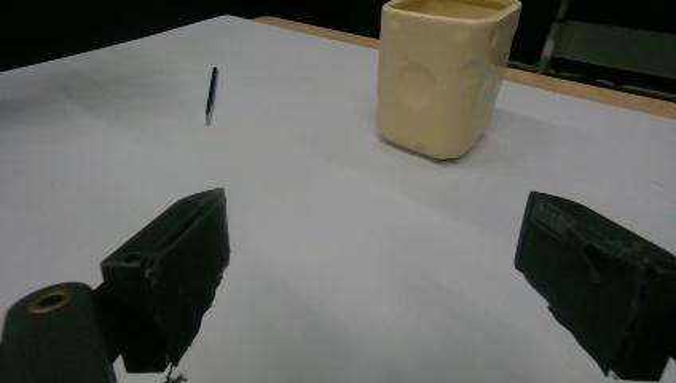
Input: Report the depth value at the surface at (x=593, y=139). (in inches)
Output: 12.1 in
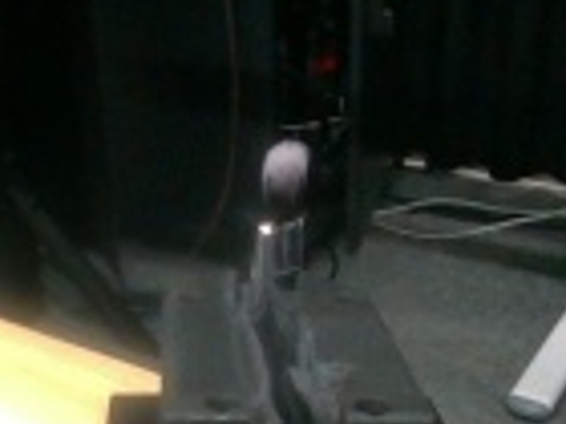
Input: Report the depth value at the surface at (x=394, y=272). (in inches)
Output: 74.7 in
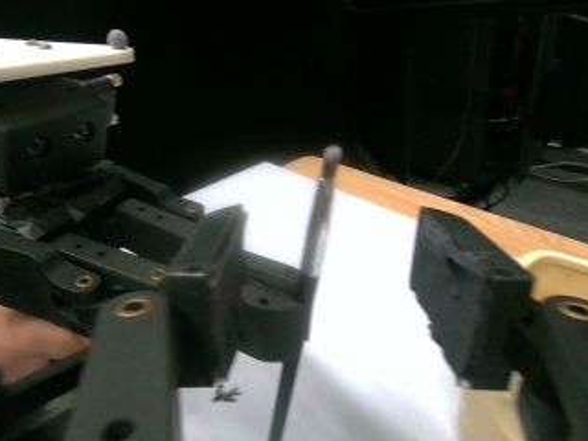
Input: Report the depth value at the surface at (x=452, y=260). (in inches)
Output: 2.9 in
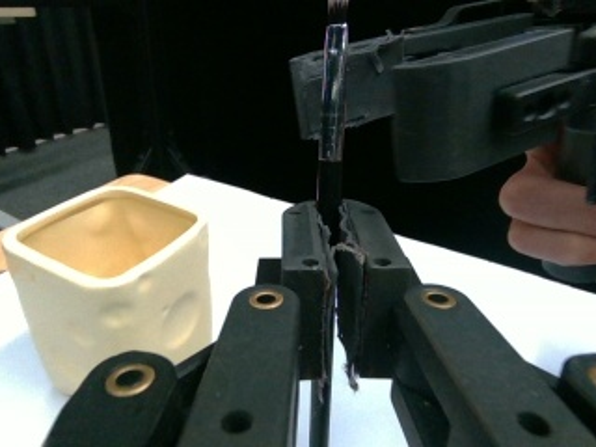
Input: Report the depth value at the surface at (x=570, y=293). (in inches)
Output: 14.9 in
